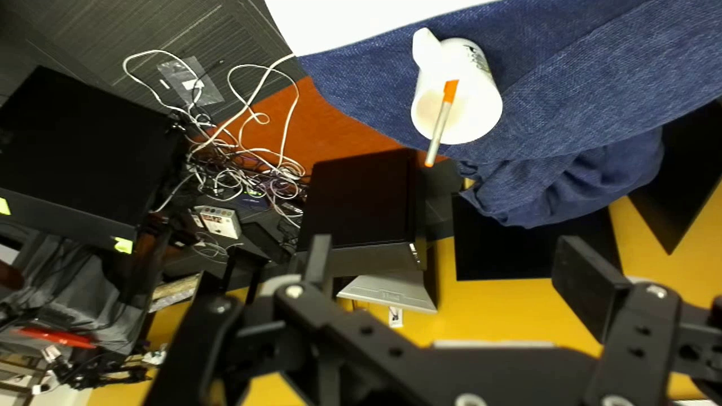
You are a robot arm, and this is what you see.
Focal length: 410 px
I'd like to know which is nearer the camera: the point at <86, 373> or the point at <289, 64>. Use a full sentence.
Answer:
Comparing the point at <86, 373> with the point at <289, 64>, the nearer to the camera is the point at <289, 64>.
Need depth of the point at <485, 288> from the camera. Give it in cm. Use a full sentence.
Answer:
The scene depth at the point at <485, 288> is 171cm.
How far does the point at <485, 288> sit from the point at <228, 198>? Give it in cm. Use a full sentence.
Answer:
The distance of the point at <228, 198> from the point at <485, 288> is about 127cm.
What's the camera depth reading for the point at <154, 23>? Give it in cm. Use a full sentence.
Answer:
From the lens, the point at <154, 23> is about 132cm away.
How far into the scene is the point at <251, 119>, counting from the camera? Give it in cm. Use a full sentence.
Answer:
The point at <251, 119> has a depth from the camera of 162cm.
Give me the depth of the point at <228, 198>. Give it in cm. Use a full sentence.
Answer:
From where the picture was taken, the point at <228, 198> is about 203cm away.
